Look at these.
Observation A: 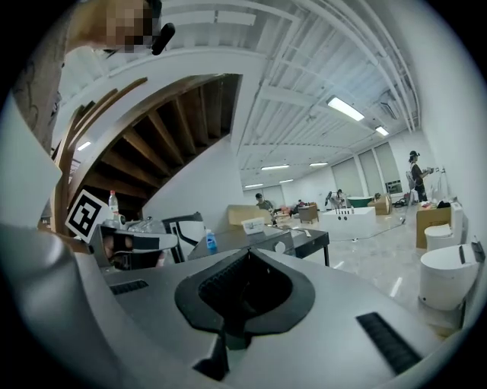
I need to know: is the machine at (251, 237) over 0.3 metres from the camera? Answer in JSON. {"estimate": true}
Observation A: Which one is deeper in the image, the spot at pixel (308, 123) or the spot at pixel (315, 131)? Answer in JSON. {"estimate": "spot at pixel (315, 131)"}
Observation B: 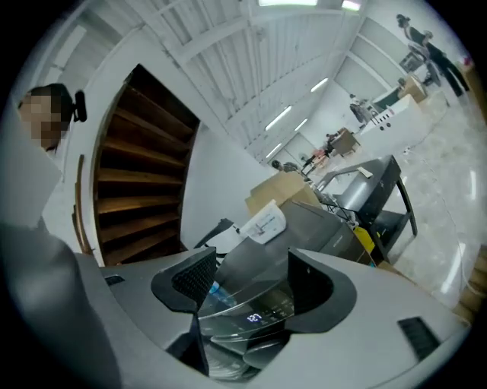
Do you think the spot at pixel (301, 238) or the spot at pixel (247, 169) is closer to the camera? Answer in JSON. {"estimate": "spot at pixel (301, 238)"}
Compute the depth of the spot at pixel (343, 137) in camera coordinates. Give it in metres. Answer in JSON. {"estimate_m": 3.07}
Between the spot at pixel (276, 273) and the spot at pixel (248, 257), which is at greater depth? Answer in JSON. {"estimate": "spot at pixel (248, 257)"}
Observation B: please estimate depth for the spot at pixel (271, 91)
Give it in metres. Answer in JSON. {"estimate_m": 2.19}
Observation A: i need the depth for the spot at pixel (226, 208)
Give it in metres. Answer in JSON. {"estimate_m": 2.03}
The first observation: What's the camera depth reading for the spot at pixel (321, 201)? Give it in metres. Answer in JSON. {"estimate_m": 5.00}
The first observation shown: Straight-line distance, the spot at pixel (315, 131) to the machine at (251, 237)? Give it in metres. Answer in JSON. {"estimate_m": 3.28}
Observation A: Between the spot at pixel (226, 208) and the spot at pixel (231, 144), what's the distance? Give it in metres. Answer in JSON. {"estimate_m": 1.27}
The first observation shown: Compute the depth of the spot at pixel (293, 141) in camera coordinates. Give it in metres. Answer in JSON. {"estimate_m": 3.04}
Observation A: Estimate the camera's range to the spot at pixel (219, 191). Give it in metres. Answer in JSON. {"estimate_m": 2.03}
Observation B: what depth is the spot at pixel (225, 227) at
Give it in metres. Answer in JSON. {"estimate_m": 1.29}
